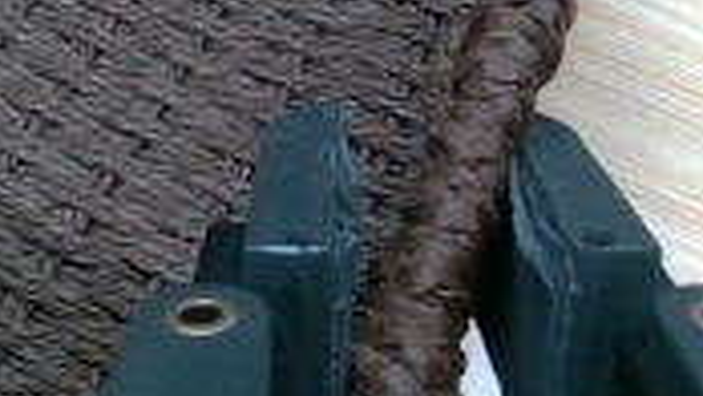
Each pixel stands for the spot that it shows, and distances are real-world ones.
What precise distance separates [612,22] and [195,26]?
116 millimetres

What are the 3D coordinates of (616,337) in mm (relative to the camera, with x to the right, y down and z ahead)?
(24, 12, 81)

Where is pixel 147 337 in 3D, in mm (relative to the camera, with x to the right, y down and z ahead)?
(-16, 11, 71)

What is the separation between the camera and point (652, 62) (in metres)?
0.240

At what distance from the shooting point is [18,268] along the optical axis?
19.3 cm

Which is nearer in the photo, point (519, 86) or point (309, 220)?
point (309, 220)

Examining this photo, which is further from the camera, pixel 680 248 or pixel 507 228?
pixel 680 248

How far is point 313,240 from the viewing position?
0.080m

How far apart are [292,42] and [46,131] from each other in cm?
6.5

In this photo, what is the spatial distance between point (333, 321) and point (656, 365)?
28mm

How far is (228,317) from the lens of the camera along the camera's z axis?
73mm

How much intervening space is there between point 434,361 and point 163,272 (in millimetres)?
116

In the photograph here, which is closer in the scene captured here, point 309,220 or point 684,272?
point 309,220

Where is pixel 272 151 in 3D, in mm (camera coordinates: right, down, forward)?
(-9, -5, 99)

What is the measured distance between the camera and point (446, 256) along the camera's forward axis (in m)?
0.091

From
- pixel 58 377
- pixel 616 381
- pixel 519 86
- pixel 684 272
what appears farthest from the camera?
pixel 684 272

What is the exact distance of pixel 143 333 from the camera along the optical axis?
0.071 metres

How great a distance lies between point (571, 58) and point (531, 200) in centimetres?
16.1

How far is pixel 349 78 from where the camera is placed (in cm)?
21.9

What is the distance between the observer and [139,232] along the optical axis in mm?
196

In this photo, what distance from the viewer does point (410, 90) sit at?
21.6 centimetres

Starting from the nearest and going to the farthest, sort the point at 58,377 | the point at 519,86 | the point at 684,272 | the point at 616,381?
the point at 616,381 → the point at 519,86 → the point at 58,377 → the point at 684,272

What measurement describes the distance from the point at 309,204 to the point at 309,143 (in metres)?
0.018
